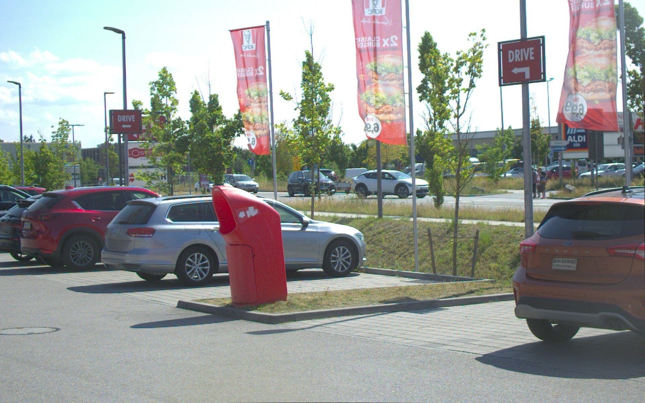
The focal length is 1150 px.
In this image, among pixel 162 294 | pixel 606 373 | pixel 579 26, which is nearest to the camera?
pixel 606 373

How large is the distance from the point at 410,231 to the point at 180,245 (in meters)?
16.5

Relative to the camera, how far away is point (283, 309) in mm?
13975

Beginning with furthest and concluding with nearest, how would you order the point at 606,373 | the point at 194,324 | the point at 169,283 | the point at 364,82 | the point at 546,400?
1. the point at 364,82
2. the point at 169,283
3. the point at 194,324
4. the point at 606,373
5. the point at 546,400

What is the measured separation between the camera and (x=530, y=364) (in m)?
10.1

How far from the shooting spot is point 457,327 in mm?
12715

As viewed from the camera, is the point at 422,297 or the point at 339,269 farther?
the point at 339,269

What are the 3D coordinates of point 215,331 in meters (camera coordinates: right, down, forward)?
(-1.15, 1.47, 12.63)

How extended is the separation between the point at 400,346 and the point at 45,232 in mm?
12753

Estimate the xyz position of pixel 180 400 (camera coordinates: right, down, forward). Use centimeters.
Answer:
(-103, 149, 849)

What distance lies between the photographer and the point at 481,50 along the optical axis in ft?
81.9

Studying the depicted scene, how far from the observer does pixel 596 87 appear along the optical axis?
75.3 ft

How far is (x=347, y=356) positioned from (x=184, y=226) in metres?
8.06

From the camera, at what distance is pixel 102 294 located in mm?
17566

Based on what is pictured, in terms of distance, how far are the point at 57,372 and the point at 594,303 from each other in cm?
468

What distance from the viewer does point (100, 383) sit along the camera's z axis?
370 inches

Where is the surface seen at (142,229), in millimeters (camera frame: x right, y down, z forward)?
(-2828, 510, 18329)

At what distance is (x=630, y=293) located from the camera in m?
9.71

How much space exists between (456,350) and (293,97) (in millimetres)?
20660

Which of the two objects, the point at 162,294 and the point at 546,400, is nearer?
the point at 546,400

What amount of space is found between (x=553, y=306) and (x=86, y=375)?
13.6 feet

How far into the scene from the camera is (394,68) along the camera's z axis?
2898 cm

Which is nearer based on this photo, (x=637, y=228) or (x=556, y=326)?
(x=637, y=228)
